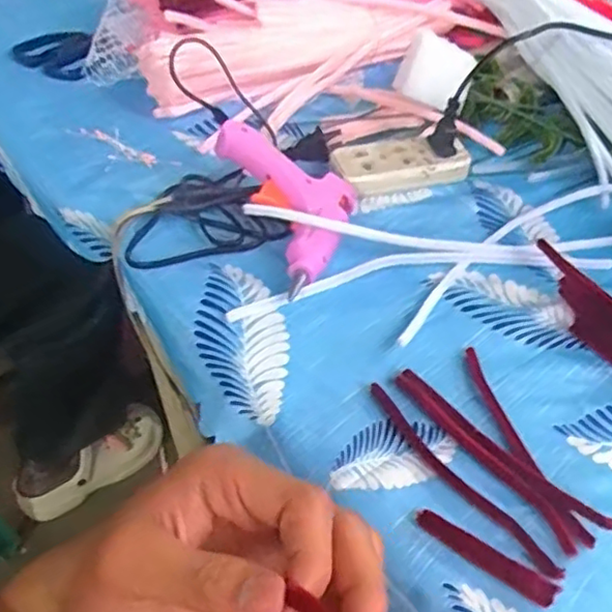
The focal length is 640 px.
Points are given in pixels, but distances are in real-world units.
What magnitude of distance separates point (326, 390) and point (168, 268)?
144mm

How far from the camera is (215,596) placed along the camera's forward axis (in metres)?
0.211

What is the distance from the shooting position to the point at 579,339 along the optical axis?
426 mm

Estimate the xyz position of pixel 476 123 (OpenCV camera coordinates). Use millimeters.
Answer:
(156, -158, 585)

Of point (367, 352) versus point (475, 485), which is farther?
point (367, 352)

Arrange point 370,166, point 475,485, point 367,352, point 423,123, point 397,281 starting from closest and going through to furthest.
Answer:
point 475,485 < point 367,352 < point 397,281 < point 370,166 < point 423,123

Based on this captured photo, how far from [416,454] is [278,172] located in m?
0.232

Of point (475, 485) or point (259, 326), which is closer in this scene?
point (475, 485)

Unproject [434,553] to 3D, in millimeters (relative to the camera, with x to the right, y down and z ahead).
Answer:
(68, 130, 316)

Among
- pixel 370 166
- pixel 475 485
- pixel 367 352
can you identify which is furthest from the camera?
pixel 370 166

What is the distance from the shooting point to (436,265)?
465 mm

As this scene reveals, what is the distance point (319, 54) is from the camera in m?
0.605

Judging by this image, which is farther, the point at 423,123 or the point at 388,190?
the point at 423,123

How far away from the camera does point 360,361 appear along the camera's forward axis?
406mm

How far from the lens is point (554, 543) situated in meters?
0.319

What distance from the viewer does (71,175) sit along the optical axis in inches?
21.45

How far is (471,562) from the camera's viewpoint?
1.030 ft

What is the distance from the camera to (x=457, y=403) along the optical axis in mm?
387

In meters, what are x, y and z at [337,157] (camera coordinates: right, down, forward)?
(0.028, -0.113, 0.528)

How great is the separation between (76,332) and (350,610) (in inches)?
31.08

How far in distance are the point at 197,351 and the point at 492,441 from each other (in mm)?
194

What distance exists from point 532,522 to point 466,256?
210 millimetres

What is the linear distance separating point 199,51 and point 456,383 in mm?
330
